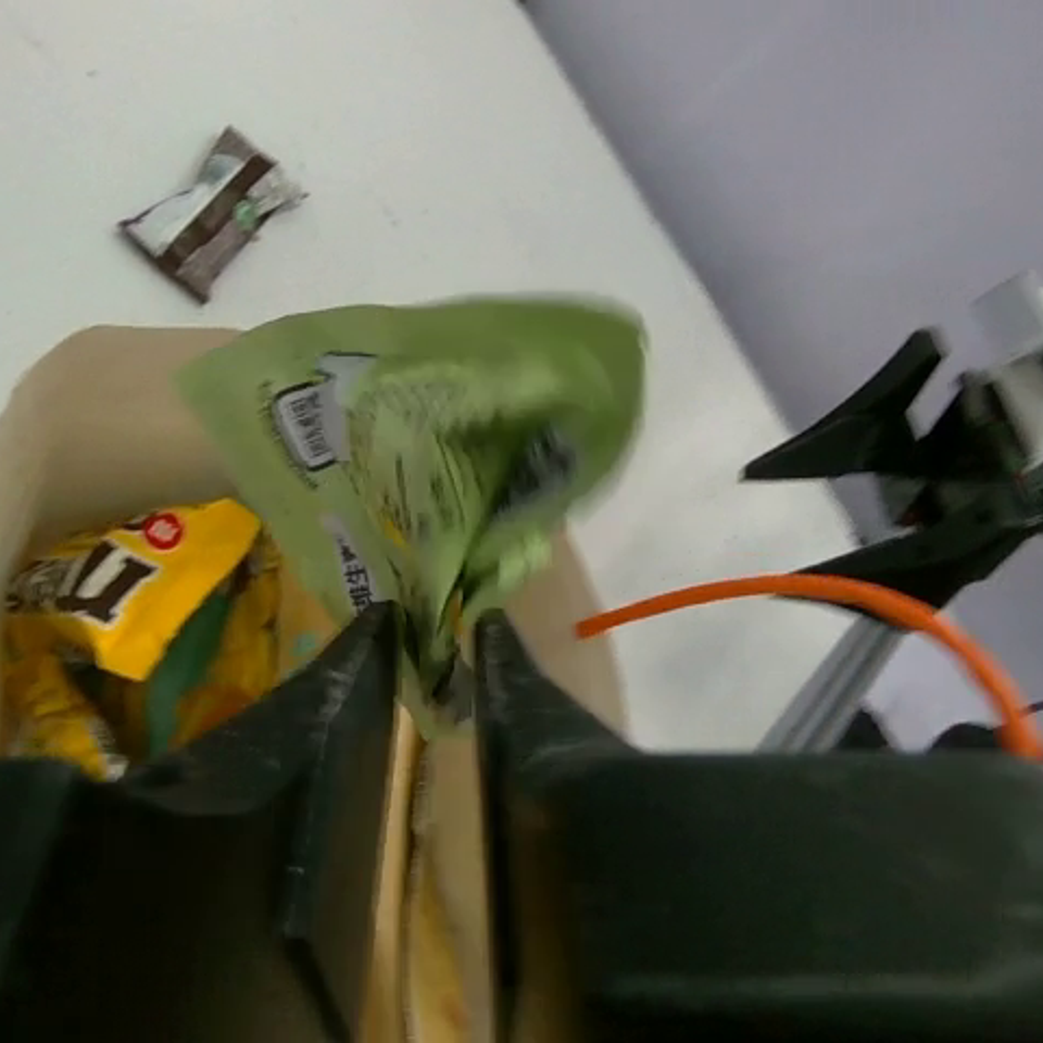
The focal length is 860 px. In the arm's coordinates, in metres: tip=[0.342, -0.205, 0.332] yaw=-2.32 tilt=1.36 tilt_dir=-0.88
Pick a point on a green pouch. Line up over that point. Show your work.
Green pouch: pixel (437, 426)
Spot straight below the gripper: (433, 625)
Error right in the image ≈ -0.018 m
Error up in the image ≈ 0.018 m
Image right, in the arm's axes = (cos(yaw), sin(yaw)) = (cos(-2.32), sin(-2.32)) = (-0.681, -0.732)
Image up, in the arm's axes = (-sin(yaw), cos(yaw)) = (0.732, -0.681)
Move = error right × image right + error up × image up = -0.018 × (-0.681, -0.732) + 0.018 × (0.732, -0.681) = (0.025, 0.001) m
New position = tip + move = (0.342, -0.205) + (0.025, 0.001) = (0.367, -0.204) m
Distance to move = √(0.025² + 0.001²) = 0.025 m
Lined up before moving (within 0.02 m)? 0.025 ≥ 0.02, so no
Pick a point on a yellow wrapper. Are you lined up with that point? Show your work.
Yellow wrapper: pixel (135, 574)
Spot straight below the gripper: (433, 625)
Error right in the image ≈ -0.032 m
Error up in the image ≈ 0.044 m
Image right, in the arm's axes = (cos(yaw), sin(yaw)) = (cos(-2.32), sin(-2.32)) = (-0.681, -0.732)
Image up, in the arm's axes = (-sin(yaw), cos(yaw)) = (0.732, -0.681)
Move = error right × image right + error up × image up = -0.032 × (-0.681, -0.732) + 0.044 × (0.732, -0.681) = (0.054, -0.007) m
New position = tip + move = (0.342, -0.205) + (0.054, -0.007) = (0.396, -0.212) m
Distance to move = √(0.054² + (-0.007)²) = 0.054 m
Lined up (within 0.02 m)? 0.054 ≥ 0.02, so no
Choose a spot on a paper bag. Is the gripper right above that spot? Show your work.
Paper bag: pixel (48, 379)
Spot straight below the gripper: (433, 625)
Error right in the image ≈ -0.067 m
Error up in the image ≈ 0.059 m
Image right, in the arm's axes = (cos(yaw), sin(yaw)) = (cos(-2.32), sin(-2.32)) = (-0.681, -0.732)
Image up, in the arm's axes = (-sin(yaw), cos(yaw)) = (0.732, -0.681)
Move = error right × image right + error up × image up = -0.067 × (-0.681, -0.732) + 0.059 × (0.732, -0.681) = (0.089, 0.009) m
New position = tip + move = (0.342, -0.205) + (0.089, 0.009) = (0.431, -0.196) m
Distance to move = √(0.089² + 0.009²) = 0.089 m
Lined up (within 0.02 m)? 0.089 ≥ 0.02, so no
